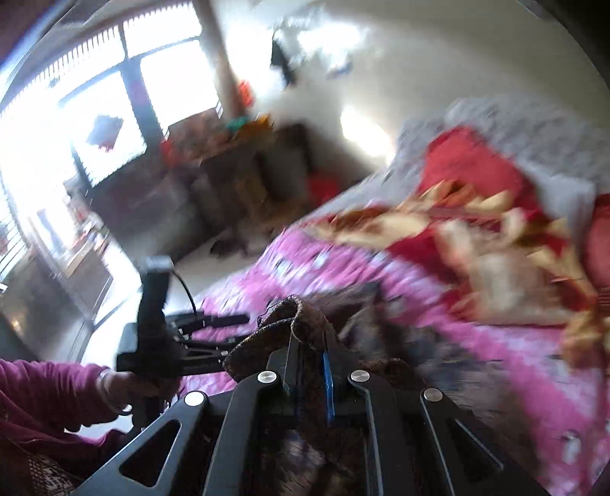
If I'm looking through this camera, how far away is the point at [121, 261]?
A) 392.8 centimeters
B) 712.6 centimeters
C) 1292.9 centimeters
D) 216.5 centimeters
D
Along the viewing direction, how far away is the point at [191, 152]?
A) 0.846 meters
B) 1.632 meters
B
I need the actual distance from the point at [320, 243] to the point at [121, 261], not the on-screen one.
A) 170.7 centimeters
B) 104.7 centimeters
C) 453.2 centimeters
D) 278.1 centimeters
D
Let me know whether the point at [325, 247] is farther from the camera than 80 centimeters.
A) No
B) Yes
A
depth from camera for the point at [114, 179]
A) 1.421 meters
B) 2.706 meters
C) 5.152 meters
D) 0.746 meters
A
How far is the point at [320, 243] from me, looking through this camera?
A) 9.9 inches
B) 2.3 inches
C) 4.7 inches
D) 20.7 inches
D
